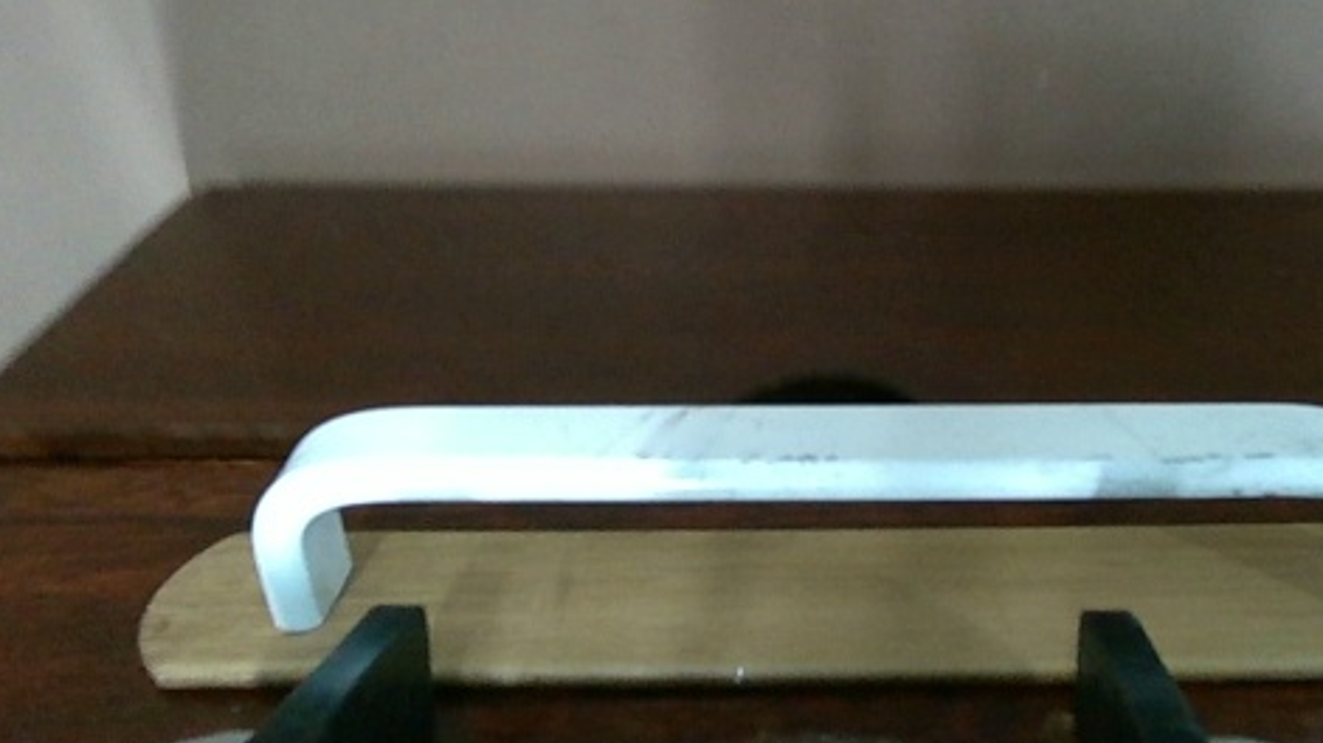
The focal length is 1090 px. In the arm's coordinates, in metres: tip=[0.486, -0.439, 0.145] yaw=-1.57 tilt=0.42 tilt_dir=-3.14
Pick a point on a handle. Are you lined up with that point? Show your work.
Handle: at (637, 454)
Where the gripper would land: (756, 669)
Offset right in the picture ~ -0.014 m
Offset up in the picture ~ 0.039 m
Picture right, in the arm's axes = (cos(yaw), sin(yaw)) = (cos(-1.57), sin(-1.57)) = (0.001, -1.000)
Picture up, in the arm's axes = (-sin(yaw), cos(yaw)) = (1.000, 0.001)
Move = offset right * picture right + offset up * picture up = -0.014 * (0.001, -1.000) + 0.039 * (1.000, 0.001) = (0.039, 0.014) m
New position = tip + move = (0.486, -0.439) + (0.039, 0.014) = (0.525, -0.425) m
Distance to move = sqrt(0.039**2 + 0.014**2) = 0.041 m
Lined up (within 0.02 m)? 0.041 >= 0.02, so no
